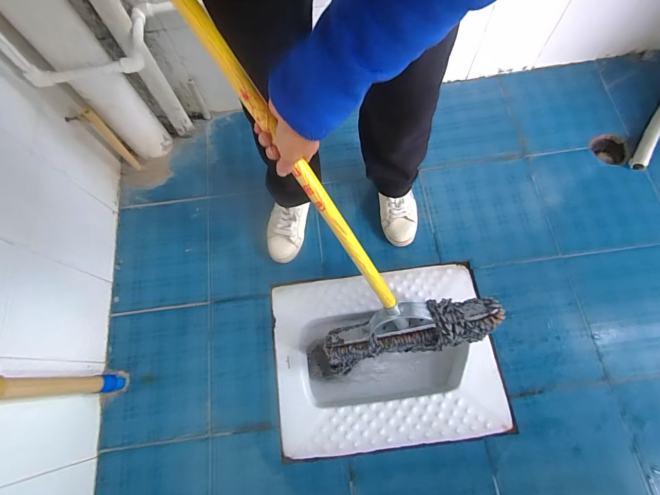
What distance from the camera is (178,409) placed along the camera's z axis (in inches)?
32.19

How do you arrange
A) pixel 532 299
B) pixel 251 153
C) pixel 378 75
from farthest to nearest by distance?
pixel 251 153 > pixel 532 299 > pixel 378 75

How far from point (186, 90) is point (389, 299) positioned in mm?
803

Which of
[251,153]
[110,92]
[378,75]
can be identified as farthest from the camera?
[251,153]

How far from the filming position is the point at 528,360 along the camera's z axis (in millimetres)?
834

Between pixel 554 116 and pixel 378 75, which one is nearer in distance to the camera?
pixel 378 75

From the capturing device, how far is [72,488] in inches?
30.10

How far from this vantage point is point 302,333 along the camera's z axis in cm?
87.9

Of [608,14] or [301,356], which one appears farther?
[608,14]

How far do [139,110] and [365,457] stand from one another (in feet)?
3.268

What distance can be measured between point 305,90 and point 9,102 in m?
0.683

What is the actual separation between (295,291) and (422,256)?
13.49 inches

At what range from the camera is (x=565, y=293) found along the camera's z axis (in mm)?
898

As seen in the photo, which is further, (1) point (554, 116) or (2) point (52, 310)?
(1) point (554, 116)

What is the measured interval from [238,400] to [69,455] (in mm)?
335

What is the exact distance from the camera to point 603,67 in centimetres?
108.0

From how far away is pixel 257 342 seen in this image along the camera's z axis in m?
0.864

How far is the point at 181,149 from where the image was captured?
3.431 ft

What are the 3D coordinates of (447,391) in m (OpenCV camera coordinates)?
(0.280, 0.341, 0.833)

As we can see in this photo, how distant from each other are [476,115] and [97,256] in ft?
3.762

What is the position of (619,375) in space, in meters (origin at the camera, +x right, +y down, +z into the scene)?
(0.697, 0.308, 0.844)

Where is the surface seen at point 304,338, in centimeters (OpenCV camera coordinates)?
(-6.4, 22.8, 87.6)

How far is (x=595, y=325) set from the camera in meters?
0.857
